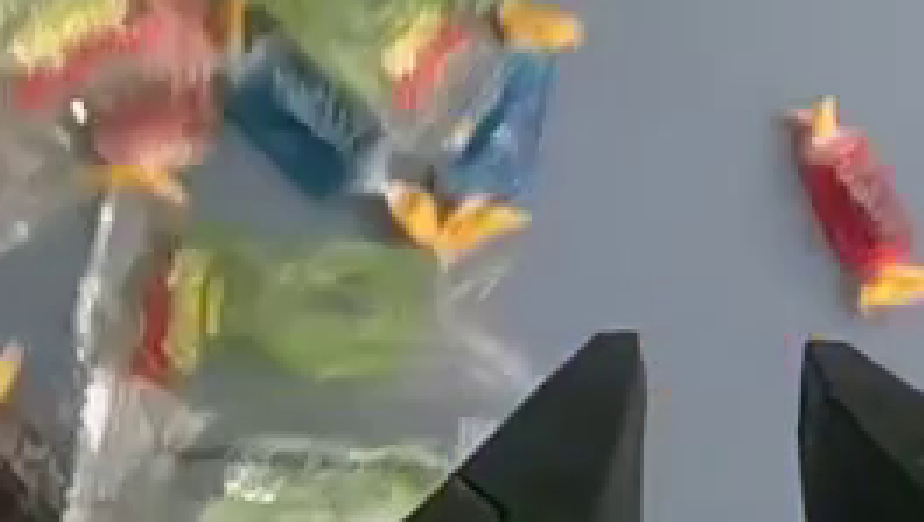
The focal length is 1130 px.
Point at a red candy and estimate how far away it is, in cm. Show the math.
Pixel: (845, 176)
Opposite edges: (811, 110), (903, 302)
Span in pixels = √((903 - 811)² + (302 - 110)²) = 213 px
Actual span ≈ 5.0 cm
Depth = focal length · actual span / span in pixels = 1130 · 5.0 / 213 = 26.5 cm
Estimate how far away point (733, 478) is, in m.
0.235
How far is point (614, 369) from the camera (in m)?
0.096
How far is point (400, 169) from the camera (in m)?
0.210
